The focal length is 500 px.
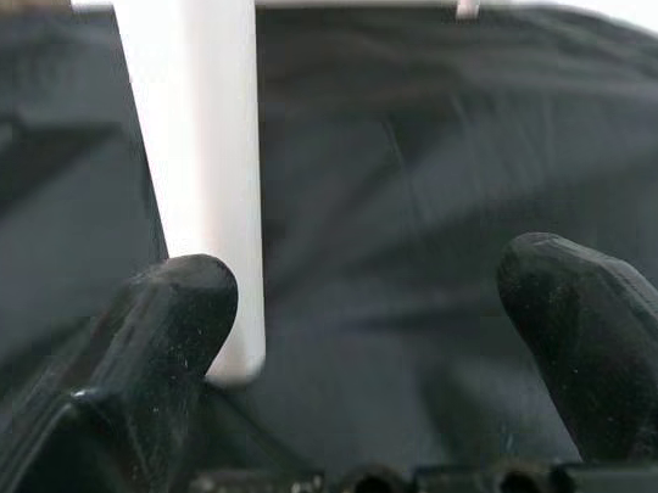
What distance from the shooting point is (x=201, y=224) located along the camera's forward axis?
0.397 feet

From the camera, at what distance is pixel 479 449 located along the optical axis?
0.13m

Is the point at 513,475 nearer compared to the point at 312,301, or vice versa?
the point at 513,475

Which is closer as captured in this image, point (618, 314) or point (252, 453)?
point (618, 314)

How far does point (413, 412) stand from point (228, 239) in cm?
6.9

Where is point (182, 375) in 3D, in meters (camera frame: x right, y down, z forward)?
(-0.022, 0.019, 0.074)

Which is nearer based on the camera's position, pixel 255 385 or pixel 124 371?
pixel 124 371

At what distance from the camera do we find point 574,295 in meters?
0.08

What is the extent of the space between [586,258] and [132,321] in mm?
72

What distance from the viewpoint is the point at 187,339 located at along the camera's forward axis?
7.7 centimetres

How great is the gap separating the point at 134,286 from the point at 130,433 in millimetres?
24

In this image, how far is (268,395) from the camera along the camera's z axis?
13.7 centimetres

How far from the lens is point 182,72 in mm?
106

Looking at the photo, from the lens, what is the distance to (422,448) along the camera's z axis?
12.8 centimetres

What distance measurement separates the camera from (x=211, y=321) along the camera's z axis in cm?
8.6

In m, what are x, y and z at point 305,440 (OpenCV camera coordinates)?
(-0.006, 0.050, 0.127)

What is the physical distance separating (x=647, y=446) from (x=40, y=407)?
74 millimetres

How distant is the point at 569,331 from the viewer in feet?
0.25

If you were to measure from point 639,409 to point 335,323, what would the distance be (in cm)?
10.3

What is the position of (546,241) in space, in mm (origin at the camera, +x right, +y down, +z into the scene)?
(42, -1, 94)
